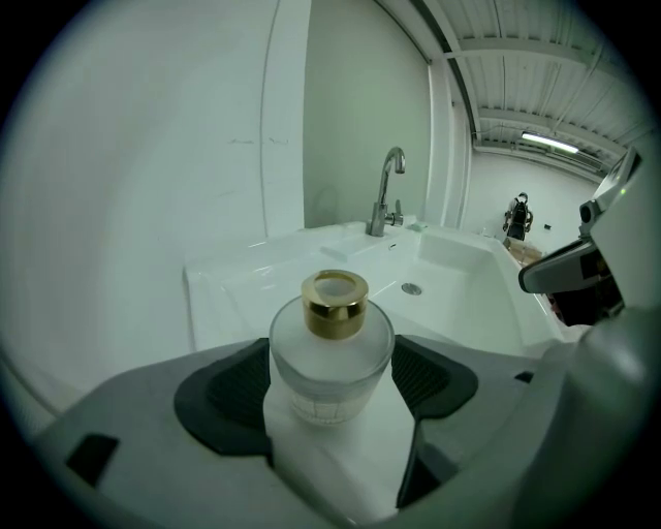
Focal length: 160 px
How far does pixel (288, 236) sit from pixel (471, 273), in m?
Approximately 0.723 m.
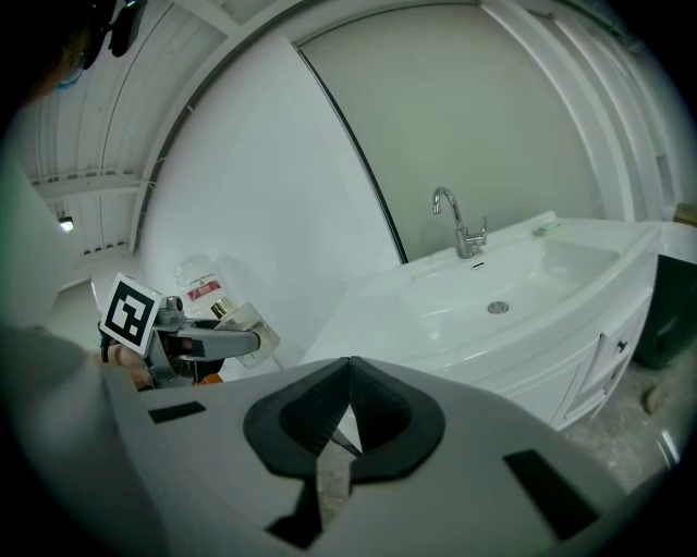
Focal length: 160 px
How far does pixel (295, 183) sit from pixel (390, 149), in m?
Approximately 0.474 m.
